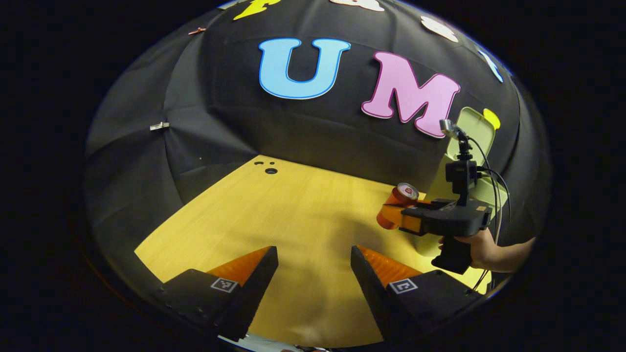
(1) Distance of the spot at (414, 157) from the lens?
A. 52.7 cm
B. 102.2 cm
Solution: A
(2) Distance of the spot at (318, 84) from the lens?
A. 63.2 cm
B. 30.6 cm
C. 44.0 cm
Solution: C
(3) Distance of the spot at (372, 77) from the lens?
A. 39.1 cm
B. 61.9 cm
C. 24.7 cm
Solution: A
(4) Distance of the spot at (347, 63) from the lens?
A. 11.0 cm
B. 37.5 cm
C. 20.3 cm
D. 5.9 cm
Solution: B
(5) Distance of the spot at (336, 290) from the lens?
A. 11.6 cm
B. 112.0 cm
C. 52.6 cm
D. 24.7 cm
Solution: D
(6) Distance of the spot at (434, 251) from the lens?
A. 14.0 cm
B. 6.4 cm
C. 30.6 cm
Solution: C
